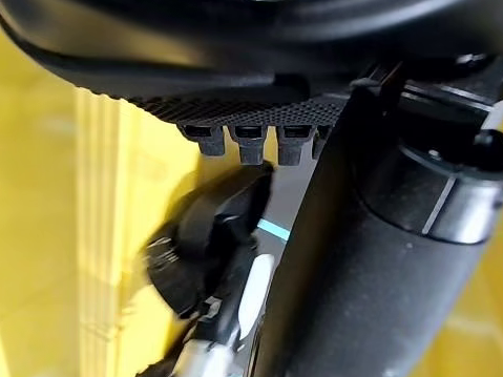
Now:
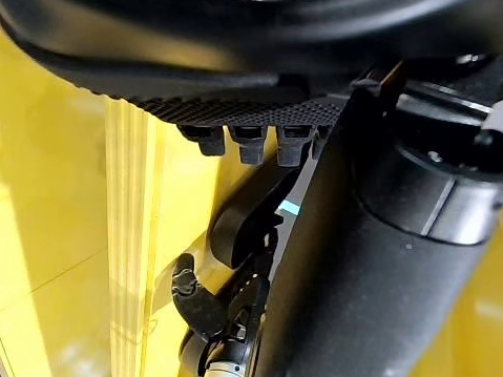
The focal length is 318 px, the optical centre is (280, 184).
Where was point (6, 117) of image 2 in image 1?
out of view
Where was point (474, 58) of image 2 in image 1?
on the gripper
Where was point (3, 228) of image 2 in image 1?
out of view
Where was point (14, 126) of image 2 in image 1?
out of view
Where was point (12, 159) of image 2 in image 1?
out of view
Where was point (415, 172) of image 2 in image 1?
on the gripper
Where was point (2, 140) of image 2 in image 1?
out of view
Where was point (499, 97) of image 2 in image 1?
on the gripper
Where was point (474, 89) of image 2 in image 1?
on the gripper
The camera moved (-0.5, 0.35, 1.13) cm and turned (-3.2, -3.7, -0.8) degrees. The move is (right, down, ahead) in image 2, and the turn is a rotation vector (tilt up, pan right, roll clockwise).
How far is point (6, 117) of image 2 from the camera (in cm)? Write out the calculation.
Same point in image 1: out of view, so can't triangulate
Depth by eye ~ 51.2 cm
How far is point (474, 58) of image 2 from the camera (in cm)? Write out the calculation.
Same point in image 1: it moves with the camera, so can't triangulate
Depth by eye ~ 5.8 cm
